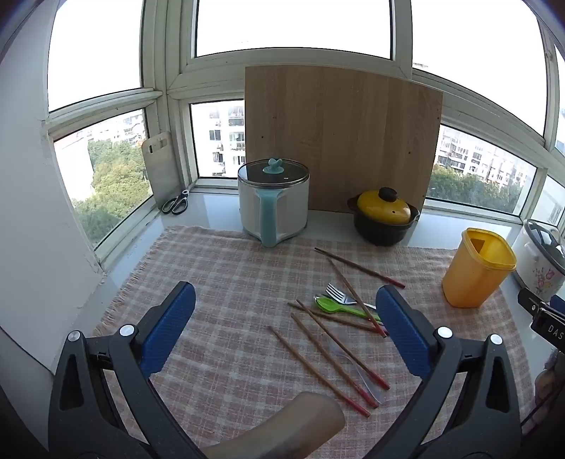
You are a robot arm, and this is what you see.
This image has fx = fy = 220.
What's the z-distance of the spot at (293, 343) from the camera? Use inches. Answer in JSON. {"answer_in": 13}
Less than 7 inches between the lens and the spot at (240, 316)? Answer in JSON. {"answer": false}
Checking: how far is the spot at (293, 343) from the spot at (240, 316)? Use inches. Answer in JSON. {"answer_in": 4}
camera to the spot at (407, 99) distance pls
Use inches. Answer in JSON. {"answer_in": 17}
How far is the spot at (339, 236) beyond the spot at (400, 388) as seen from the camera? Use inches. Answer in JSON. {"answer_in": 12}
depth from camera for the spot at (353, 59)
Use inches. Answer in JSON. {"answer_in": 17}
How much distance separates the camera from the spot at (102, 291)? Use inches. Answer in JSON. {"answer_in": 14}
